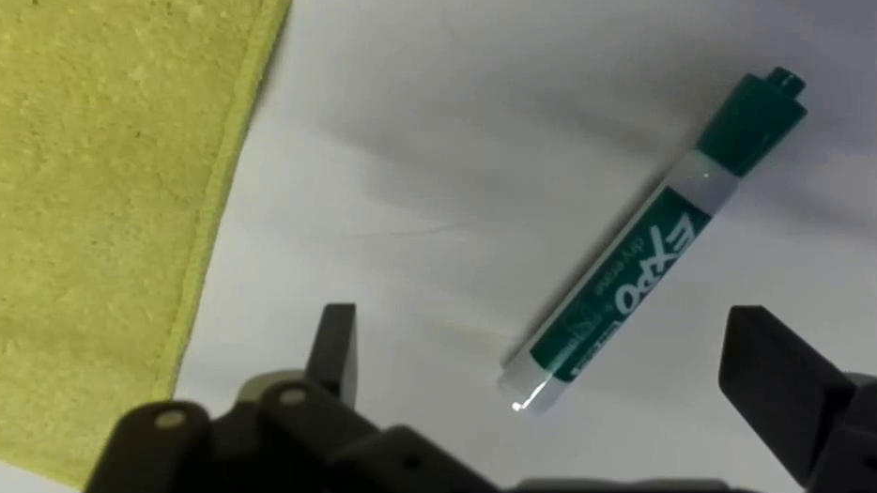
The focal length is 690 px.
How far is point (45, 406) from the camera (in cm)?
23.5
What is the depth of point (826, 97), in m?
0.192
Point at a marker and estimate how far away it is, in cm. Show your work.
Position in the image: (645, 253)
Endpoints: (511, 398), (794, 73)
Size in the image = sqrt((794 - 511)^2 + (398 - 73)^2) = 431 px
Real size ≈ 12.6 cm
Depth = focal length * real size / size in the image = 690 * 12.6 / 431 = 20.2 cm
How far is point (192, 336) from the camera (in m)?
0.226
